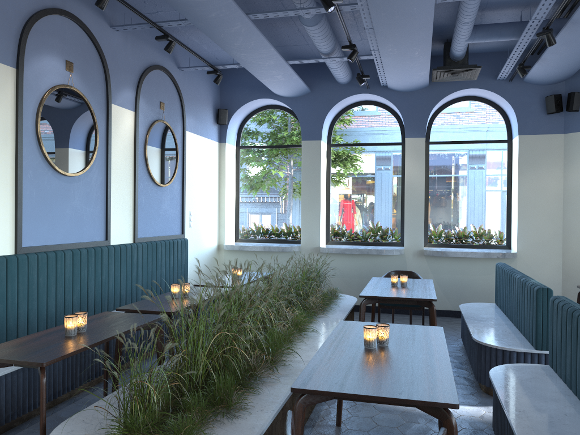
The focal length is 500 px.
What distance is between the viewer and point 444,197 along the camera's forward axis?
7.97 meters

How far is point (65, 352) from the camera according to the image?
268 cm

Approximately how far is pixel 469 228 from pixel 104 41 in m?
5.79

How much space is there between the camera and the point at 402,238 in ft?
26.6

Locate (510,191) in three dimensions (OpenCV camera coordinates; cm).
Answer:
(339, -40, 771)

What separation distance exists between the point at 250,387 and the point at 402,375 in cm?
96

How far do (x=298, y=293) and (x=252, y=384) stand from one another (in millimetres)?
1923

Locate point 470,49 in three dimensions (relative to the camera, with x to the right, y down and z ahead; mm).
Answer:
(2602, -2415, 7222)

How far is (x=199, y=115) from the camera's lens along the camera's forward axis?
7.58m

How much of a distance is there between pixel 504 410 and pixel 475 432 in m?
0.87

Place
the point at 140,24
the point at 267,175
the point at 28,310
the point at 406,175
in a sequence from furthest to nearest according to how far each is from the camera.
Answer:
the point at 267,175 → the point at 406,175 → the point at 140,24 → the point at 28,310

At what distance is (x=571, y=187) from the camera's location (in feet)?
22.9

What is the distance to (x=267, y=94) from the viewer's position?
322 inches

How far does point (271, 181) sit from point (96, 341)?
5959mm

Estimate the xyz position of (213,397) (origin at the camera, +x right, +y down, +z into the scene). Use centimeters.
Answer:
(-40, 94, 261)

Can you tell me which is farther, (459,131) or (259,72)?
(459,131)

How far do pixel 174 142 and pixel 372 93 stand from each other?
3.12 m

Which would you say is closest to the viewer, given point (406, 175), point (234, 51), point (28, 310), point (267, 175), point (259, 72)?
point (28, 310)

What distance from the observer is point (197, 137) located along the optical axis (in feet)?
24.8

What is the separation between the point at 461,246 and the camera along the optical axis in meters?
7.89

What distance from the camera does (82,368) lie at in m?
4.13

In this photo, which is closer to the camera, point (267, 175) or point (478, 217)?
point (478, 217)

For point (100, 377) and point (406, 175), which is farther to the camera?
point (406, 175)
